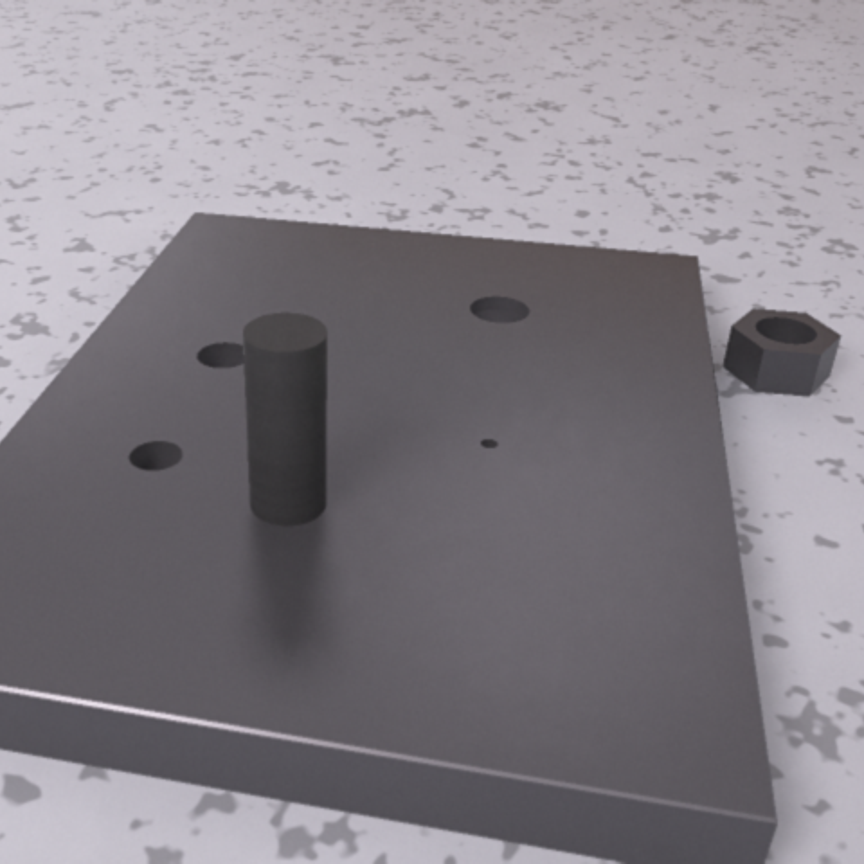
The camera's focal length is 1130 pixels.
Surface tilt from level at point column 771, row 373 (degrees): 90
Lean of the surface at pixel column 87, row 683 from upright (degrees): 90
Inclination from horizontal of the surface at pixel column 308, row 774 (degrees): 90
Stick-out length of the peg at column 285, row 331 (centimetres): 4
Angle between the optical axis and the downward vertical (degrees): 58
